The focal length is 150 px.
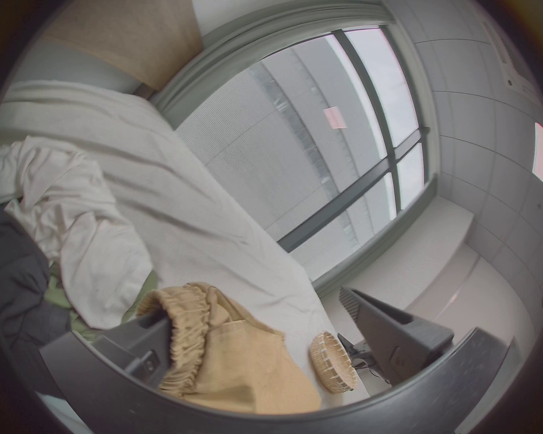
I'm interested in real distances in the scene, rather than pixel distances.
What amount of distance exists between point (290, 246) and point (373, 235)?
1.145m

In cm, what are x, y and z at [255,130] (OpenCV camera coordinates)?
(-10.6, -61.9, 96.4)

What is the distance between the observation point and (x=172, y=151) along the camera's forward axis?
1.787 feet

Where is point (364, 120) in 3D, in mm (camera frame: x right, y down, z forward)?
(916, -929, 1101)

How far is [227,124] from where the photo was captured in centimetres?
89.2

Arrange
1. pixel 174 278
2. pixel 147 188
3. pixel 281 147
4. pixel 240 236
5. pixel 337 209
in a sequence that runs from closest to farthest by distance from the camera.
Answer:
pixel 174 278
pixel 147 188
pixel 240 236
pixel 281 147
pixel 337 209

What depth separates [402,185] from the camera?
1409 millimetres

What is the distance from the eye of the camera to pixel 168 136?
59.7 centimetres

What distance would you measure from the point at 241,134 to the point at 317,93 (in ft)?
2.350

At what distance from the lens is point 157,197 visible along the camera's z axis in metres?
0.311

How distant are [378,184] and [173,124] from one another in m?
1.860

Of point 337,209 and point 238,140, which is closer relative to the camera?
point 238,140

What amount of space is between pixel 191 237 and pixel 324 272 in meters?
1.668

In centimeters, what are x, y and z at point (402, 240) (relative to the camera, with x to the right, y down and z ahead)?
(184.7, 34.0, 158.4)

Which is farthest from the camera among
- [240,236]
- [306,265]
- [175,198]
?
[306,265]

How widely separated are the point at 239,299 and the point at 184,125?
3.558 feet

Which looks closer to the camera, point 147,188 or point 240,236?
point 147,188

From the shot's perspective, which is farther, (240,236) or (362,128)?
(362,128)

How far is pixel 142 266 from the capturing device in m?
0.165

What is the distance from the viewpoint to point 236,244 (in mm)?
555

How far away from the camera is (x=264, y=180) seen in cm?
114.4

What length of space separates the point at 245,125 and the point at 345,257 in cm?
173.1

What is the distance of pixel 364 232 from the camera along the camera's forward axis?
60.67 inches
